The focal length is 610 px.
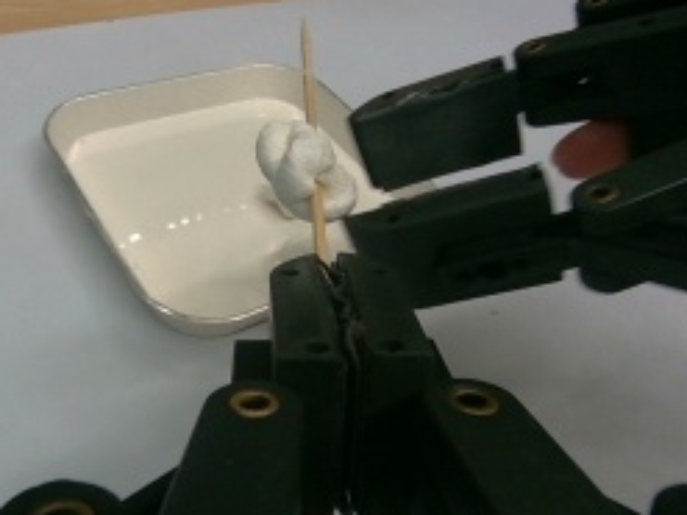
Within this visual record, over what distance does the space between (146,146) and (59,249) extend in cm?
7.7

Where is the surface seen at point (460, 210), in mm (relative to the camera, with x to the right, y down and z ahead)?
(21, -9, 117)

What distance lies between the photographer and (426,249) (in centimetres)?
11.3

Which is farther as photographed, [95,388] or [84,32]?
[84,32]

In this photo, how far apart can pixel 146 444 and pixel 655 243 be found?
6.14 inches

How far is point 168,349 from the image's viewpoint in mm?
217

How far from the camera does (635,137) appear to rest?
165mm

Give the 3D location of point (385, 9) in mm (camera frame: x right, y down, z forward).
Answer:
(29, -185, 468)

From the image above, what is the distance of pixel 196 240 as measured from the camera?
10.15 inches

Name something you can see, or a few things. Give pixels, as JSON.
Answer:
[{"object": "white marshmallow", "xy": [307, 168]}]

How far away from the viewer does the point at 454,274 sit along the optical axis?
4.77 inches

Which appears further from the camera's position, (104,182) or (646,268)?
(104,182)

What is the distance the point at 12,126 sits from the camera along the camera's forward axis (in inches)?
11.18

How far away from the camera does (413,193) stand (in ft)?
0.990

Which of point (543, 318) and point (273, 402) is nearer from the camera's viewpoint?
point (273, 402)

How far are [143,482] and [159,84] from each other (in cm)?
20.2

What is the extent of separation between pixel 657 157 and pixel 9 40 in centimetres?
35.0

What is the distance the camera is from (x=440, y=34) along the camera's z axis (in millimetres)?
456
